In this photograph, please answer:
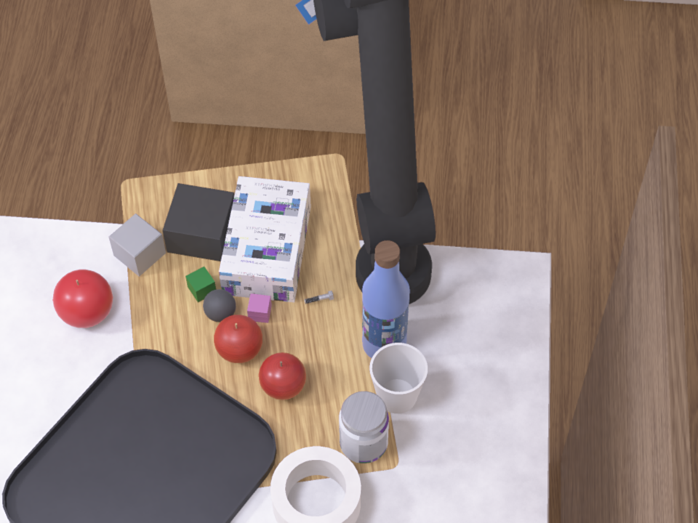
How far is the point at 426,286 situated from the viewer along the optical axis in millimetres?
1948

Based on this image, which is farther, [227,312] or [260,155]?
[260,155]

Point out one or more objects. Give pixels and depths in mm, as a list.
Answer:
- block [137,245]: 1945 mm
- bolt [320,298]: 1948 mm

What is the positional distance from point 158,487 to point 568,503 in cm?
88.1

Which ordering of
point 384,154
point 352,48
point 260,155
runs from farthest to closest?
point 260,155
point 352,48
point 384,154

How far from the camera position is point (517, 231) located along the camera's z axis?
112.46 inches

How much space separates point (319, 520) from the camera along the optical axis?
1736mm

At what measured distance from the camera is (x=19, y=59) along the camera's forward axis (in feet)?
10.178

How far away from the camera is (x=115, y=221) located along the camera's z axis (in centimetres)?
287.4

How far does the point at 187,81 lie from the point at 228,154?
7.05 inches

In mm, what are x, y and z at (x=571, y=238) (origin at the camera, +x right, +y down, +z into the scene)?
(446, -46, 2847)

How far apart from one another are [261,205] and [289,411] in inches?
11.69

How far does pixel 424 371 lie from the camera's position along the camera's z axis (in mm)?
1810

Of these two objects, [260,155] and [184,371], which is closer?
[184,371]

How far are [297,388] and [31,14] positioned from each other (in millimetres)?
1640

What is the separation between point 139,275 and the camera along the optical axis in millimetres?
1976

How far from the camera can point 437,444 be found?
1841 millimetres

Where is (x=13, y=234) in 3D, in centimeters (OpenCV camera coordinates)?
(-47.7, -3.9, 201.9)
